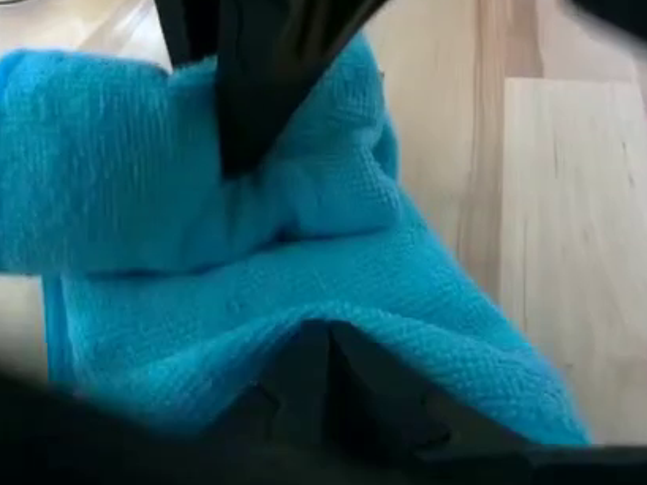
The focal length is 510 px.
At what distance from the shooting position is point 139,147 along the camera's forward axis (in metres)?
0.107

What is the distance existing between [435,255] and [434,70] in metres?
0.105

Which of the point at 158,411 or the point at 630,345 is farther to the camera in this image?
the point at 630,345

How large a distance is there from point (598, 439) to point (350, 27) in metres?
0.101

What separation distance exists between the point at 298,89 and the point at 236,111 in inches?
0.54

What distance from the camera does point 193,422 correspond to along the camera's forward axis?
9.6 centimetres

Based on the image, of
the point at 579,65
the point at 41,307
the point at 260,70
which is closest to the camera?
the point at 260,70

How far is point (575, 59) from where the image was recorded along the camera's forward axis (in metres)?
0.200

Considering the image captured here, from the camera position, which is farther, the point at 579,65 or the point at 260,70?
the point at 579,65

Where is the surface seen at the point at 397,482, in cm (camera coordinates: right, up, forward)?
(0.9, -2.9, 6.3)

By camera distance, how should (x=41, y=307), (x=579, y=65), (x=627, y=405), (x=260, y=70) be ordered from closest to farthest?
(x=260, y=70) < (x=627, y=405) < (x=41, y=307) < (x=579, y=65)

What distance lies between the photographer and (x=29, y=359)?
0.434ft

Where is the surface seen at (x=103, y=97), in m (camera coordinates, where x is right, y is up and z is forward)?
(-0.046, 0.031, 0.104)

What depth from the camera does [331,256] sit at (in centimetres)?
12.5

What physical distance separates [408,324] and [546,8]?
0.183 metres

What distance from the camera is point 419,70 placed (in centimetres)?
20.3

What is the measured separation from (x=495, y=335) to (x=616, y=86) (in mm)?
126

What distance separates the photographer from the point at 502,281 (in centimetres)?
13.9

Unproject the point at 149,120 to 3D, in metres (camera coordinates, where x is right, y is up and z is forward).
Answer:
(-0.037, 0.026, 0.107)

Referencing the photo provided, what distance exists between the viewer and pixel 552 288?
138 millimetres

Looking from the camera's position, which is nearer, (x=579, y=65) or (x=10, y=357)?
(x=10, y=357)

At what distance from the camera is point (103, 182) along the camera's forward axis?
0.107m

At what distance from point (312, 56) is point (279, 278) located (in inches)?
1.98
